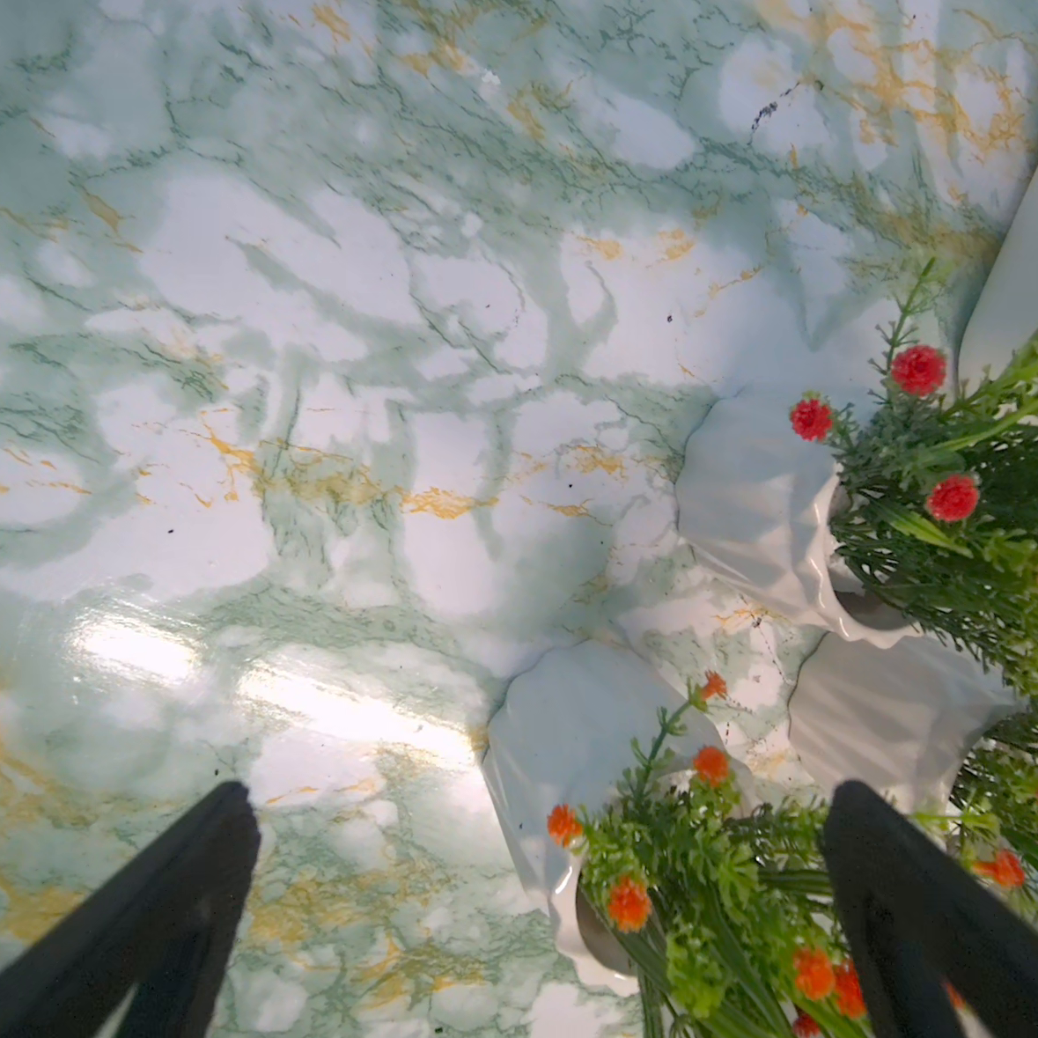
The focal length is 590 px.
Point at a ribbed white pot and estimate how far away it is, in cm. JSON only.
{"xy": [756, 482], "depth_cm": 22.1}
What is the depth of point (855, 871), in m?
0.09
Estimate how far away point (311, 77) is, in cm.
20.0
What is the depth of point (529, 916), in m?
0.28
